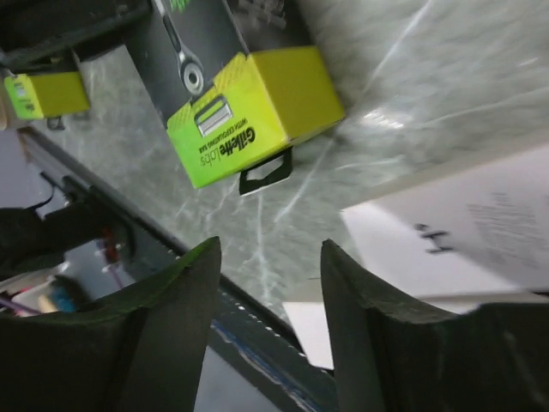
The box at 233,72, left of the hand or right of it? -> left
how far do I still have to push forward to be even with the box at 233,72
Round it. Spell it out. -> eight centimetres
